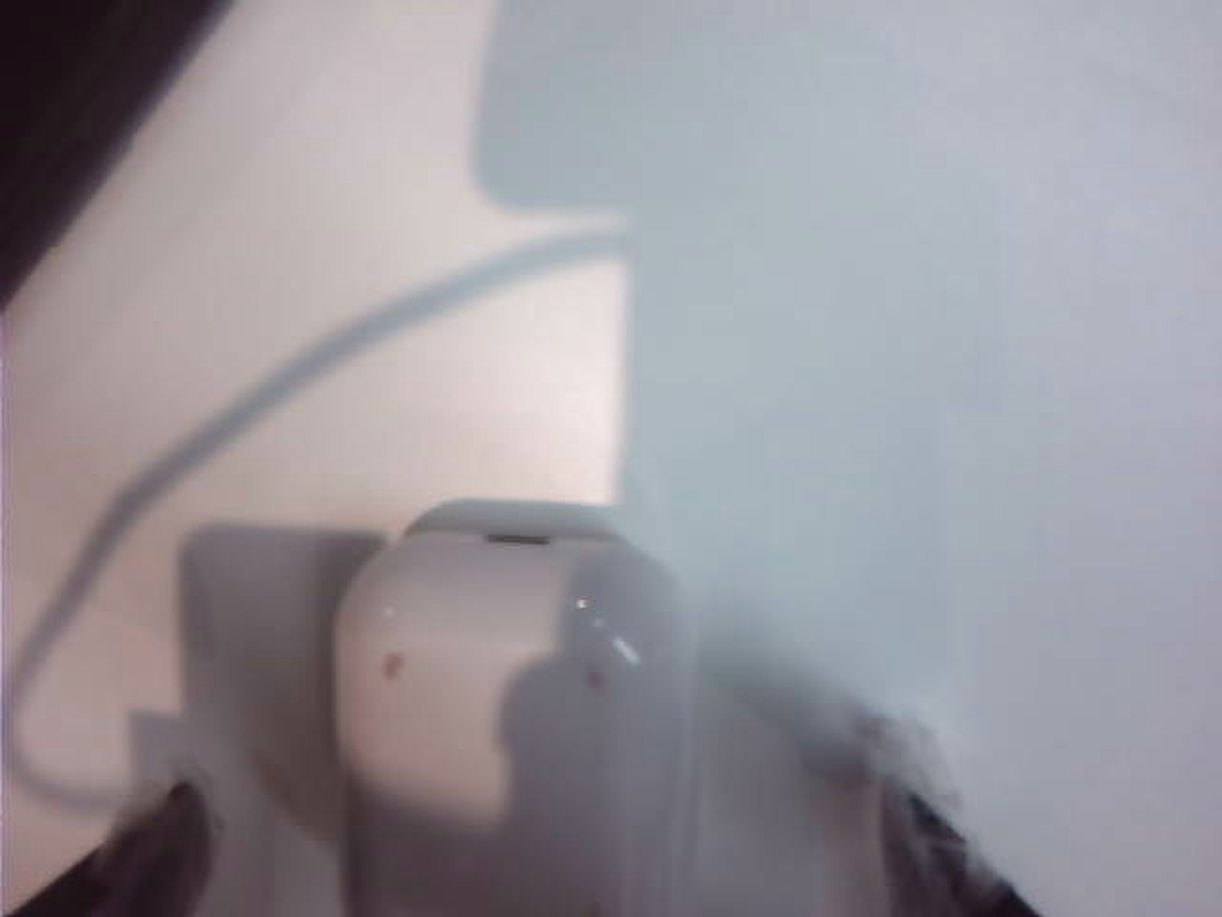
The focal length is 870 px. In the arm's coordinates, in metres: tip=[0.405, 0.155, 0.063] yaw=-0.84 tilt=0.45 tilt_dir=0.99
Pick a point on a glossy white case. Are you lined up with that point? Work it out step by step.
Glossy white case: at (512, 698)
Spot straight below the gripper: (544, 786)
Offset right in the picture: about -0.004 m
Offset up in the picture: about 0.010 m
Picture right, in the arm's axes = (cos(yaw), sin(yaw)) = (cos(-0.84), sin(-0.84)) = (0.667, -0.745)
Picture up, in the arm's axes = (-sin(yaw), cos(yaw)) = (0.745, 0.667)
Move = offset right * picture right + offset up * picture up = -0.004 * (0.667, -0.745) + 0.010 * (0.745, 0.667) = (0.005, 0.010) m
Target = tip + move = (0.405, 0.155) + (0.005, 0.010) = (0.410, 0.165) m
Distance to move = sqrt(0.005^2 + 0.010^2) = 0.011 m
Lined up (within 0.02 m)? 0.011 < 0.02, so yes
